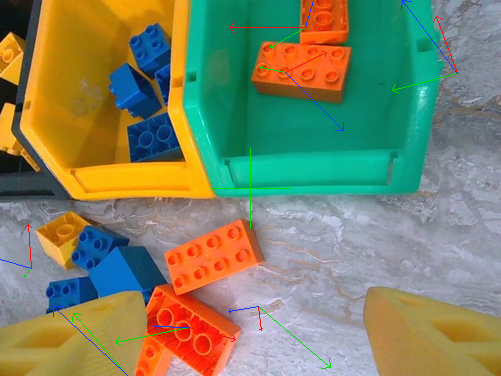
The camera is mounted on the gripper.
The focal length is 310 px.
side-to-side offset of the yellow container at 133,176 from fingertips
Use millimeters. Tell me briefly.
Approximately 82 mm left.
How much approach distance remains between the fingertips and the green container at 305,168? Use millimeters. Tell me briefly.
Around 93 mm forward.
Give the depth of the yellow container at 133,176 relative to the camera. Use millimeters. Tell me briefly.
Its depth is about 212 mm.
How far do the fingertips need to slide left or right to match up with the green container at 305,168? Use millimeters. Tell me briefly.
About 30 mm right.
